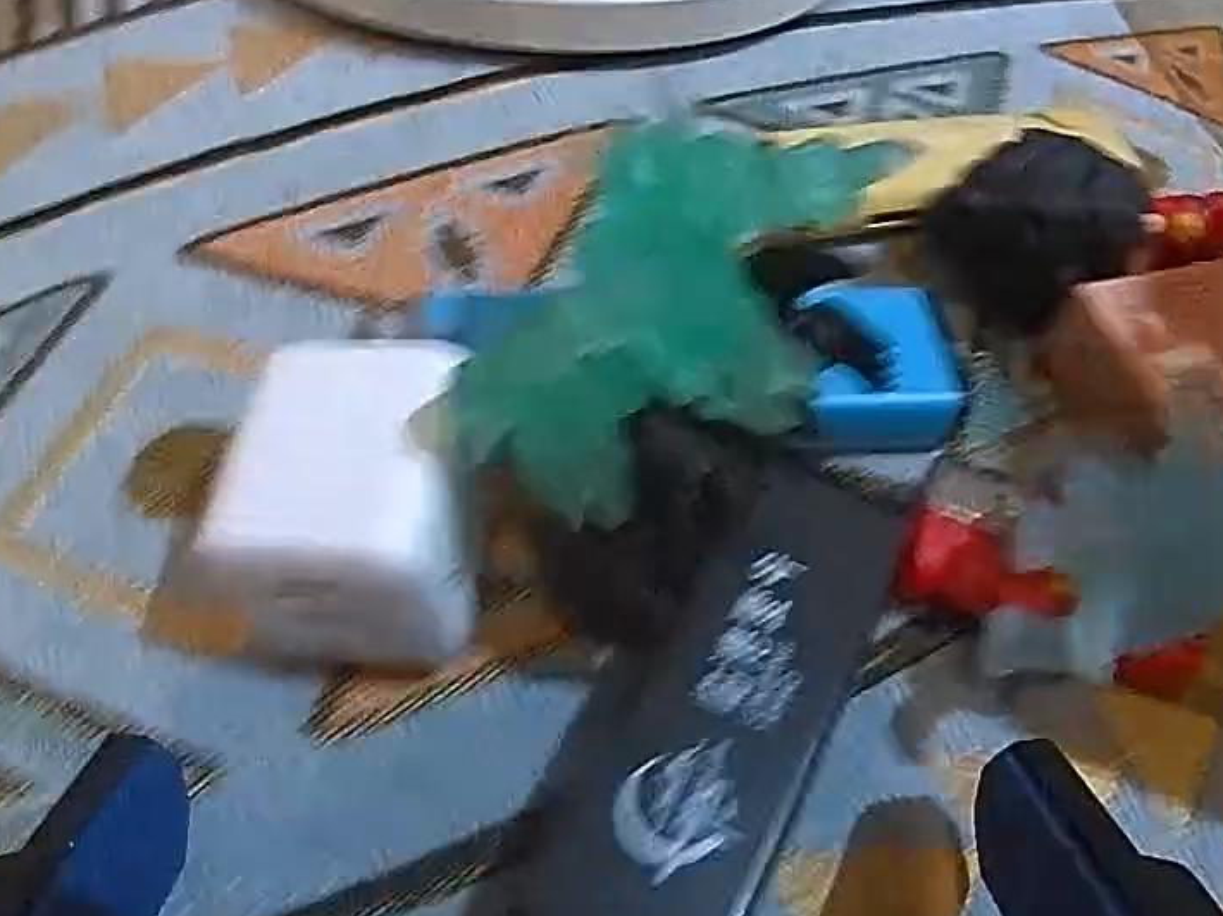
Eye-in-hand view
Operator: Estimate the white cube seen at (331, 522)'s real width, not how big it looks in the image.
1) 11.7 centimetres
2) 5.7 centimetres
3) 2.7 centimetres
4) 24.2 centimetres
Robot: 3) 2.7 centimetres
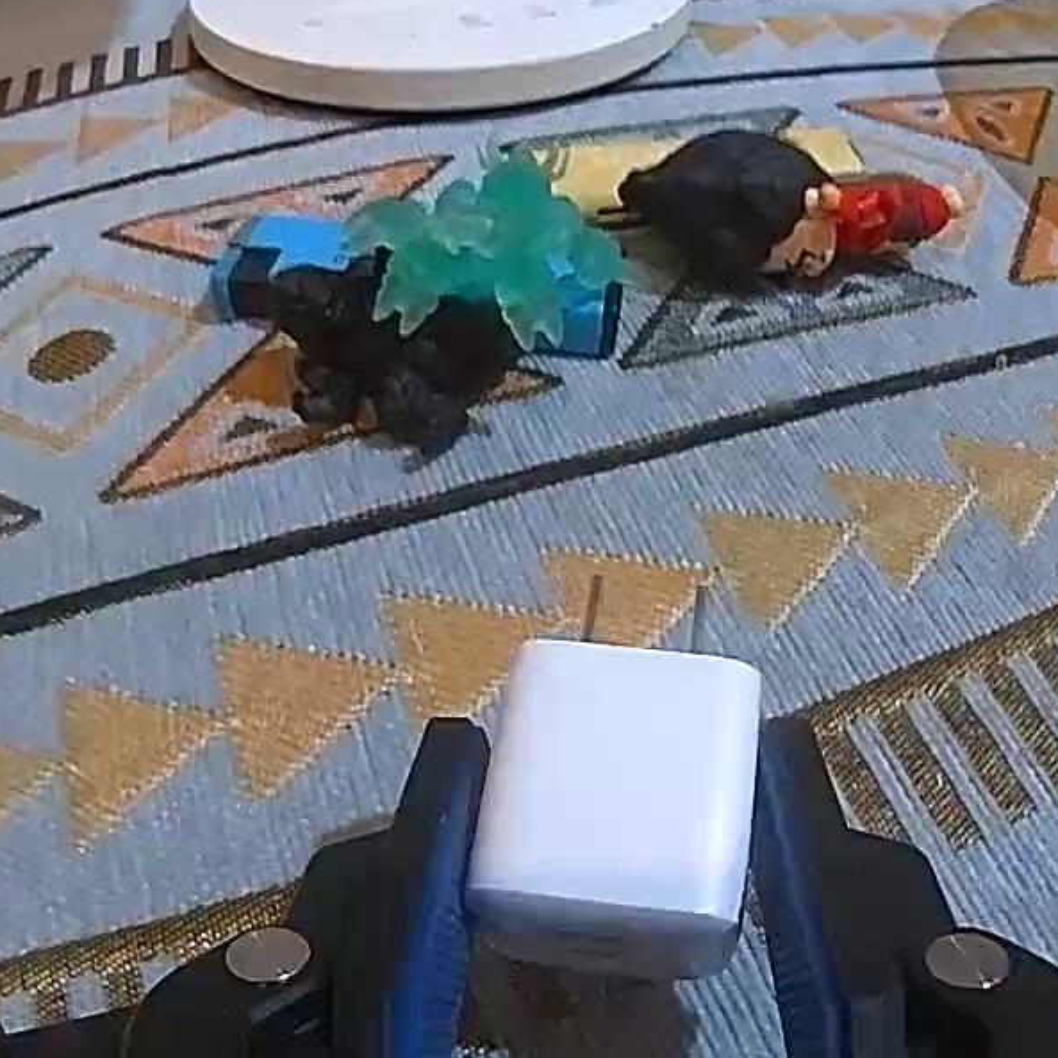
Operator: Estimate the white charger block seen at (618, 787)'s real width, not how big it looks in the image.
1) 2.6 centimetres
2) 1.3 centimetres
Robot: 1) 2.6 centimetres
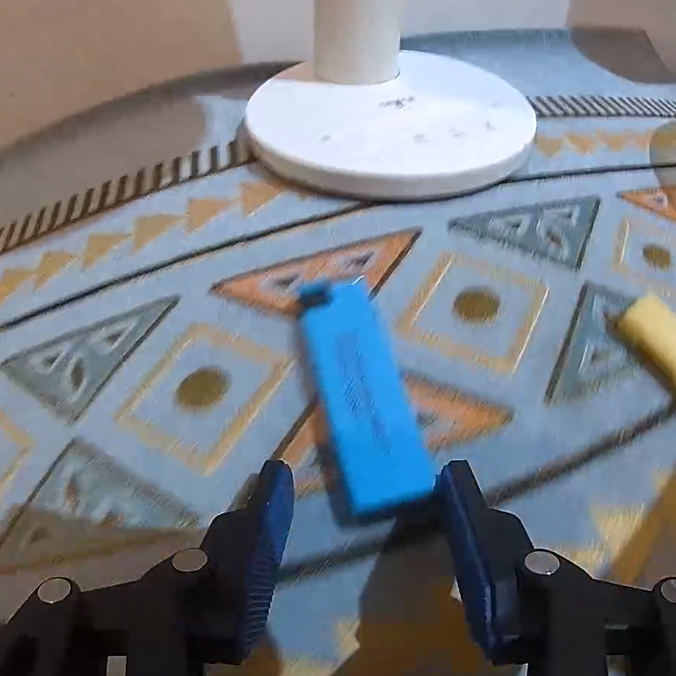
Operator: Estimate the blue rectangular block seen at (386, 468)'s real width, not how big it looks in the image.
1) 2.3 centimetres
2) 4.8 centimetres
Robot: 1) 2.3 centimetres
